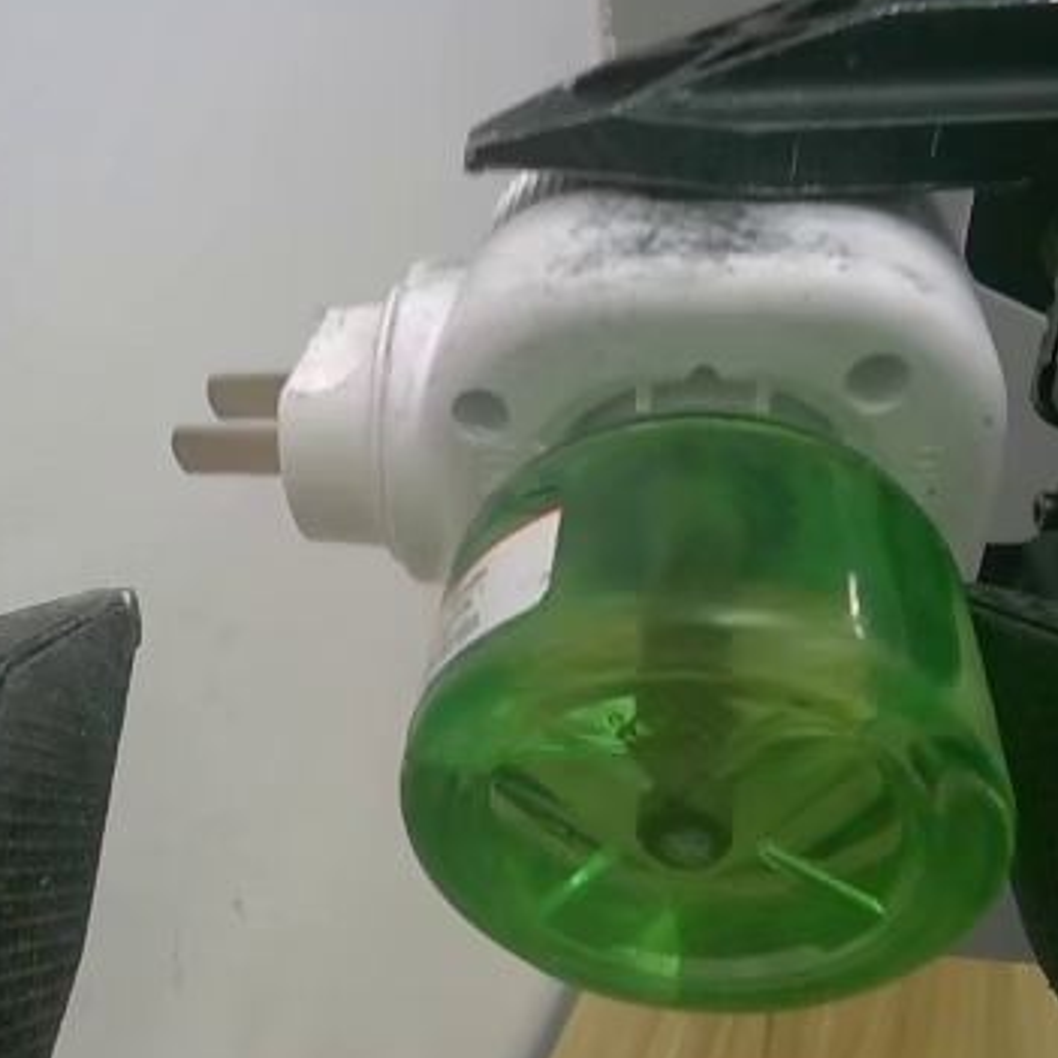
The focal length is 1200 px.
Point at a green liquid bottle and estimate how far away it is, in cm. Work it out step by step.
Position in the image: (706, 770)
Endpoints: (619, 425), (755, 1009)
Apparent span = sqrt((755 - 619)^2 + (1009 - 425)^2) = 600 px
Physical span ≈ 4.5 cm
Depth = focal length * physical span / apparent span = 1200 * 4.5 / 600 = 9.0 cm
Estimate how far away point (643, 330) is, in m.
0.092
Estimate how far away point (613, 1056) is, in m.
0.511
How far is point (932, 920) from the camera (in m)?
0.083
